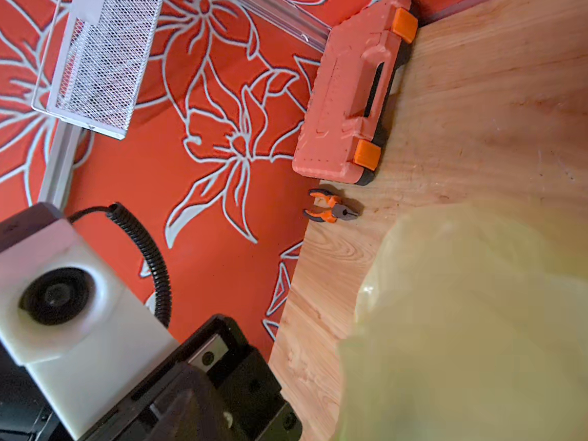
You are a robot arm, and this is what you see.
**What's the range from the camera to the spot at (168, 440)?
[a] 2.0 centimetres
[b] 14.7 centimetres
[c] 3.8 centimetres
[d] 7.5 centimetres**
d

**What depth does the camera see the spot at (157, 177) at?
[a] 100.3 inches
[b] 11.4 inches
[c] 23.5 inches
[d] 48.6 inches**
c

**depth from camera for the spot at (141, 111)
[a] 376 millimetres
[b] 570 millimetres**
b

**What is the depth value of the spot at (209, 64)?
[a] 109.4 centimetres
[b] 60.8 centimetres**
b

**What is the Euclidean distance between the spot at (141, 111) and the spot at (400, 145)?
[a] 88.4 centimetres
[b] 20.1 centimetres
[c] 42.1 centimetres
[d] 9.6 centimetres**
c

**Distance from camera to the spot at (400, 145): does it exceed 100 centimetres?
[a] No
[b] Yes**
a

